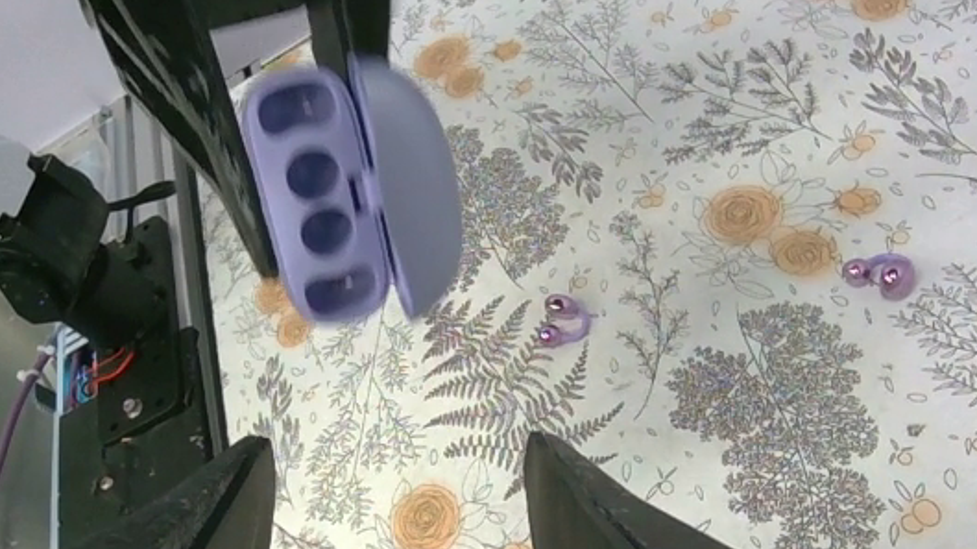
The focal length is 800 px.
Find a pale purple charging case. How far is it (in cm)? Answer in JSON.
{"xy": [348, 145], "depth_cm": 19.0}
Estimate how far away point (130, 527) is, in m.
0.10
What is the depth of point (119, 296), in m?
0.56
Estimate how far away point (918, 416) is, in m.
0.35
